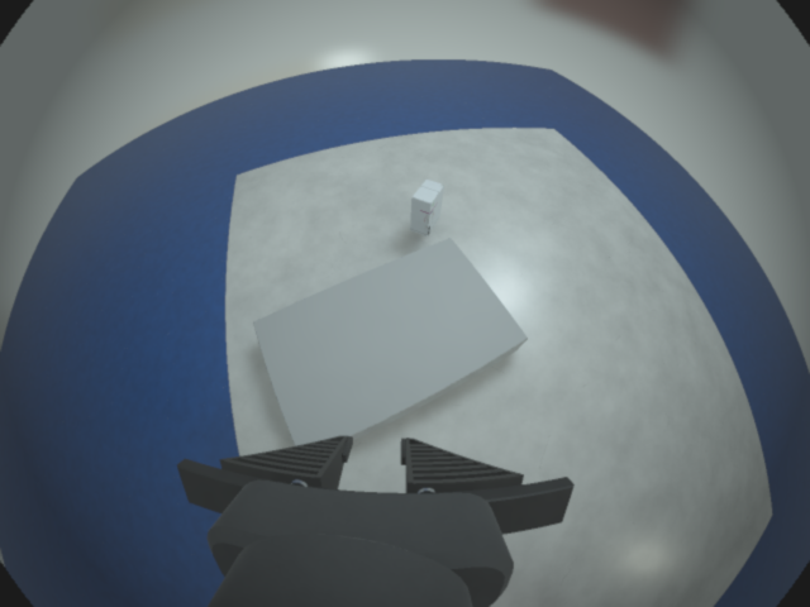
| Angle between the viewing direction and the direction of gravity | 30° |
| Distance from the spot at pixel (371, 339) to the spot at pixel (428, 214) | 17.3cm |
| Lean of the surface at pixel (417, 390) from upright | 90° |
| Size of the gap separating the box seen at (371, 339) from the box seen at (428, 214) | 3.9cm |
